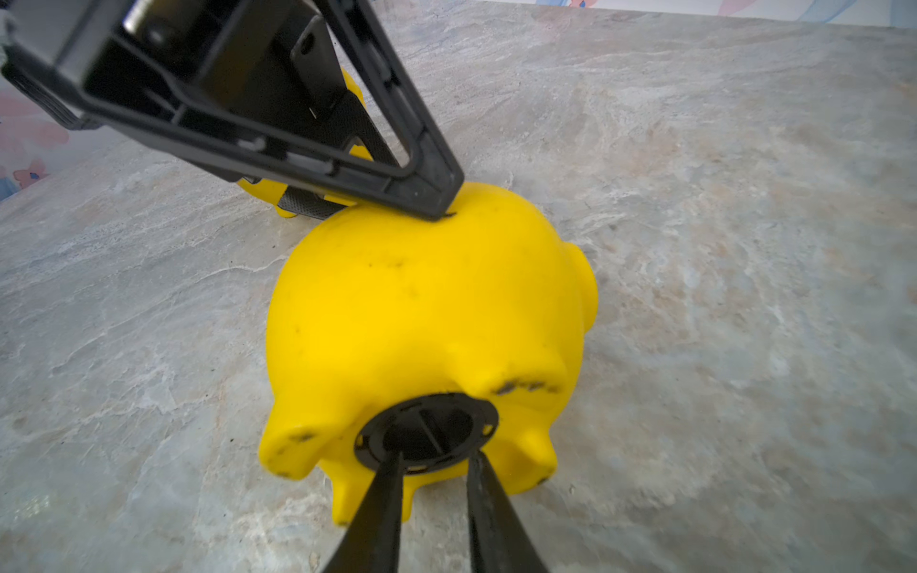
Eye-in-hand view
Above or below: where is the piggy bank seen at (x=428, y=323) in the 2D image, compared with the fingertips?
above
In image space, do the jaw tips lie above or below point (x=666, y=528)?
above
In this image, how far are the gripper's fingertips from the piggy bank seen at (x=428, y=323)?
4.7 centimetres
